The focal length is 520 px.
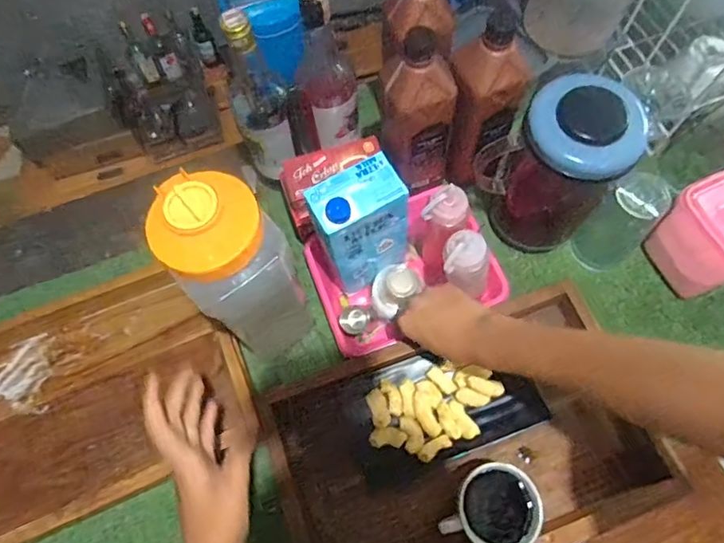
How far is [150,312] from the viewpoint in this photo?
0.67 m

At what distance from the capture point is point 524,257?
2.291 ft

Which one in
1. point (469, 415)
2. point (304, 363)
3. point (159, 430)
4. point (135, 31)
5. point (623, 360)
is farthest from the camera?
point (135, 31)

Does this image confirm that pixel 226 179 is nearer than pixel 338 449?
Yes

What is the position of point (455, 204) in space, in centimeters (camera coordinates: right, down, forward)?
(9.9, -7.2, 54.9)

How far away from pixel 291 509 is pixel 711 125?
722mm

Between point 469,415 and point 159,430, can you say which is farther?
point 469,415

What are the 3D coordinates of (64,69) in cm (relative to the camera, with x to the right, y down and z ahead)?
(-92.4, -62.7, 157.5)

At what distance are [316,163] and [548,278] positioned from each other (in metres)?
0.34

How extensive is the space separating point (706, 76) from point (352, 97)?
45.3 cm

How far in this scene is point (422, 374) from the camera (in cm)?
61.4

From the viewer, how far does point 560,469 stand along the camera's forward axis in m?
0.59

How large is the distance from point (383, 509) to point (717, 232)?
475 mm

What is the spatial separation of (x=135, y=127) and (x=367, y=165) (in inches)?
57.18

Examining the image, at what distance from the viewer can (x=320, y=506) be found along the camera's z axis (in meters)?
0.58

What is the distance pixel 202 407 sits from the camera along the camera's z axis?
0.49 metres

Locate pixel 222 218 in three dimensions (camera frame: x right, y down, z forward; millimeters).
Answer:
(-117, -44, 429)

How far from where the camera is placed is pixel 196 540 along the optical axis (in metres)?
0.40

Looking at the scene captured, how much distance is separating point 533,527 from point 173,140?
1.62 m

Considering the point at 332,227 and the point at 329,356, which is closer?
the point at 332,227

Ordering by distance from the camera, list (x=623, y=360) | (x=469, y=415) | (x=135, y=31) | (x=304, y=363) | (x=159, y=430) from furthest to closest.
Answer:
(x=135, y=31) > (x=304, y=363) > (x=469, y=415) > (x=159, y=430) > (x=623, y=360)

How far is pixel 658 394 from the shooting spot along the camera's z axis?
355 millimetres

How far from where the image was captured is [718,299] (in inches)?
26.10
